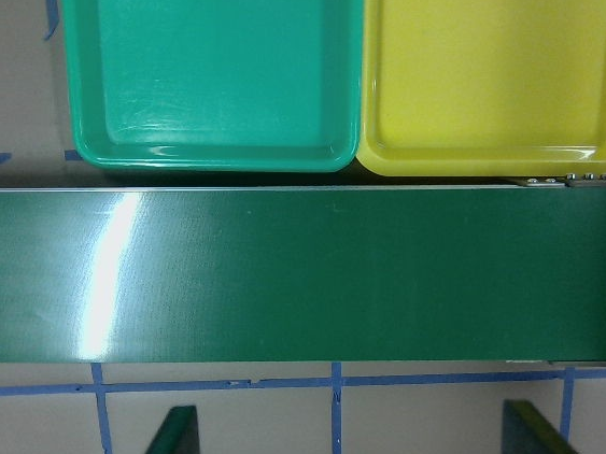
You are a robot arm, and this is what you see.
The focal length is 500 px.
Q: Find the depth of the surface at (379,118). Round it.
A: roughly 0.46 metres
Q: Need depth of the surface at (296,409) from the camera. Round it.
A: roughly 0.52 metres
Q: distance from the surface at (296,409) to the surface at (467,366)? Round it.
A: roughly 0.18 metres
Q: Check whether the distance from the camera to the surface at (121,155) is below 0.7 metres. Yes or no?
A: yes
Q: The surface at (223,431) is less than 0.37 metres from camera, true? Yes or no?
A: no
